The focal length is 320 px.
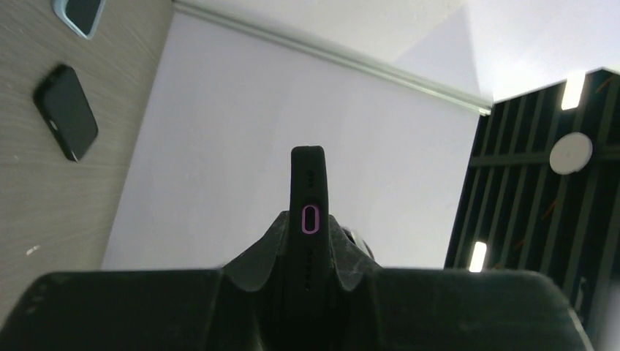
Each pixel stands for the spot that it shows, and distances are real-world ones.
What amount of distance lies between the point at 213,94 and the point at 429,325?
0.88 metres

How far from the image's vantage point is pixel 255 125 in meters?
0.86

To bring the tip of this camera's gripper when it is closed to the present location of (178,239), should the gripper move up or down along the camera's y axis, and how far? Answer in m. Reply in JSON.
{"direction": "down", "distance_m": 0.147}

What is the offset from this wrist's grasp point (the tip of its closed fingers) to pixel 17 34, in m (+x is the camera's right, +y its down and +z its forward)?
(-0.325, -0.178, 0.203)

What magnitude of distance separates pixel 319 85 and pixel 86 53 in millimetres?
560

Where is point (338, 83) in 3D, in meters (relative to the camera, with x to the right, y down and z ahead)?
(0.083, -0.265, 0.905)

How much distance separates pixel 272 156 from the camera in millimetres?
871

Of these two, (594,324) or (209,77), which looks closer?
(209,77)

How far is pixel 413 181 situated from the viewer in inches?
37.64

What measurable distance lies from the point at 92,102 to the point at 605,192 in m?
2.28

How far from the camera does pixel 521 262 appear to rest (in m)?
2.03

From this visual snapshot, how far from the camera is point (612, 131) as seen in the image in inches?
66.45

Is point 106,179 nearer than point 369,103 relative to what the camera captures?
Yes

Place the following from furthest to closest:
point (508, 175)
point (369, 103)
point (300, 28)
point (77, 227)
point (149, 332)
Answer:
point (508, 175), point (369, 103), point (300, 28), point (77, 227), point (149, 332)

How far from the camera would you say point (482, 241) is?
245.7cm

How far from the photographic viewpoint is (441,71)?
2.787 feet

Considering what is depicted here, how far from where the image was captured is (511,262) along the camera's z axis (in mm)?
2162

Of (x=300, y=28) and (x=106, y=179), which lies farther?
(x=300, y=28)

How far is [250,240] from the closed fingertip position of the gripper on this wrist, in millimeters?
746

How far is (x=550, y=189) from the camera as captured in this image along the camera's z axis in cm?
200.0

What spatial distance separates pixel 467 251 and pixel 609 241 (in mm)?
1082

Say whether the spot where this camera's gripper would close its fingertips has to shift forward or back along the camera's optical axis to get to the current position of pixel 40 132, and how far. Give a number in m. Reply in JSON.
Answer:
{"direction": "forward", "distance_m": 0.278}

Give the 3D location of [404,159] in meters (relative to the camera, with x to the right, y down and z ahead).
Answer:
(0.285, -0.052, 0.949)

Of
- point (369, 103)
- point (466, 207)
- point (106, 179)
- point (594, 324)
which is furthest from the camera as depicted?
point (466, 207)

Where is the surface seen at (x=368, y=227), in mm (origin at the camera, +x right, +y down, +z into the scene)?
(171, 149, 929)

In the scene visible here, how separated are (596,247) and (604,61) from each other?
1526 millimetres

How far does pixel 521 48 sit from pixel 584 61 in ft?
0.42
